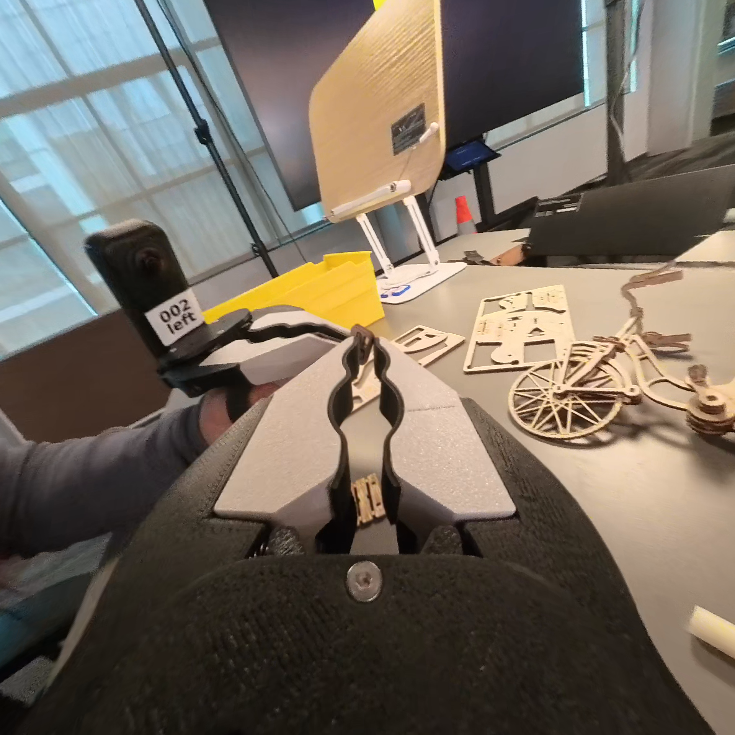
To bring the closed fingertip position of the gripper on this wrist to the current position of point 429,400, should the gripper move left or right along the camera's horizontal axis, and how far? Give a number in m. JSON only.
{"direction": "right", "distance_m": 0.019}

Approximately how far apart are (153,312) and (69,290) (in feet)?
9.78

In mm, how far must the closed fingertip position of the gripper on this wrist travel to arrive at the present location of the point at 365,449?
127

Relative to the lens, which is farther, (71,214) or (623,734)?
(71,214)

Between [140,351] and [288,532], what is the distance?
9.251 ft

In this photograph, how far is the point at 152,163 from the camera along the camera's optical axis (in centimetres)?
223.3

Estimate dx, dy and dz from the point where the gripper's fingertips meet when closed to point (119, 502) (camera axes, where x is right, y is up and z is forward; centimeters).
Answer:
(-21.1, -12.8, 11.0)

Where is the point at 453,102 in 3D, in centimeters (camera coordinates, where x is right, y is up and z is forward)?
(39.3, 121.4, 141.1)

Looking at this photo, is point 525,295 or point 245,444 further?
point 525,295

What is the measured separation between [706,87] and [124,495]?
5837mm

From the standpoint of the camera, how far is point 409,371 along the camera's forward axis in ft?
0.36

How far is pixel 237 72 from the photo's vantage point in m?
1.15

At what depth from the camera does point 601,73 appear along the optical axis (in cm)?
332.5

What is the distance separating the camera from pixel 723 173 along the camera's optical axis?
0.34m

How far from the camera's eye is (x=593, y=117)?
3420 millimetres

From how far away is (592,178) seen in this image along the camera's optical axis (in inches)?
145.07

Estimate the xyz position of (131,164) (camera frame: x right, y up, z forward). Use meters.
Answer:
(-1.682, 1.447, 2.197)

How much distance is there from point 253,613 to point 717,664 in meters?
0.16

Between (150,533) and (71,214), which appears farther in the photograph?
(71,214)

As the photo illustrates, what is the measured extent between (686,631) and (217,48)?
3.34 meters

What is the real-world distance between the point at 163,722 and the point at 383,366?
0.310 feet

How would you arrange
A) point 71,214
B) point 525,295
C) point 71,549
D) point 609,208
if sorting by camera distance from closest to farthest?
point 525,295, point 609,208, point 71,549, point 71,214

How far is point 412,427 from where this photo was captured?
8.5cm

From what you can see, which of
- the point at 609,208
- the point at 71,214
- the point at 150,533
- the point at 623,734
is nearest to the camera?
the point at 623,734

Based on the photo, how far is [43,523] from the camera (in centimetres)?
26.6

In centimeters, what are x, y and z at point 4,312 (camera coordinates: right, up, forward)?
(-259.6, 39.3, 220.7)

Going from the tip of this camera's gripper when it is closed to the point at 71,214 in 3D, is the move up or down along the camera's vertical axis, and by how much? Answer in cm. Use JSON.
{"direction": "up", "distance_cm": 106.2}
